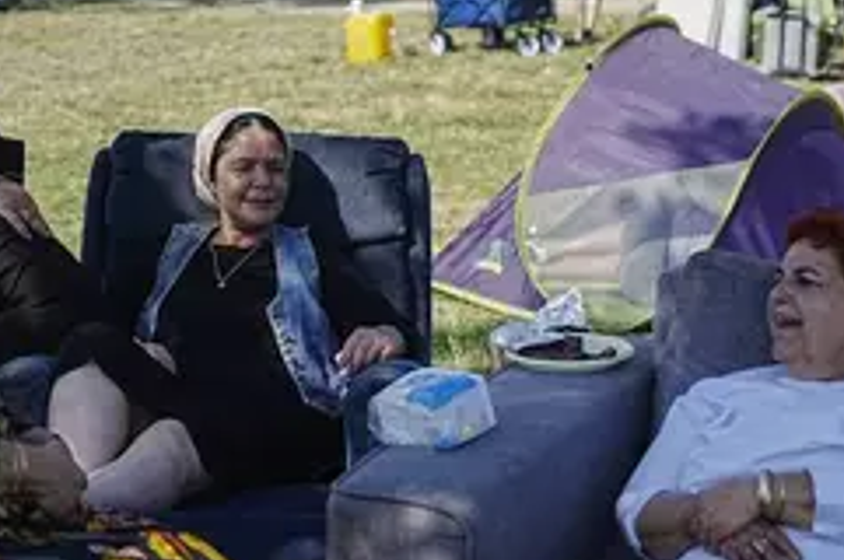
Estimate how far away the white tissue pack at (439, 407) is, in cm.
357.6
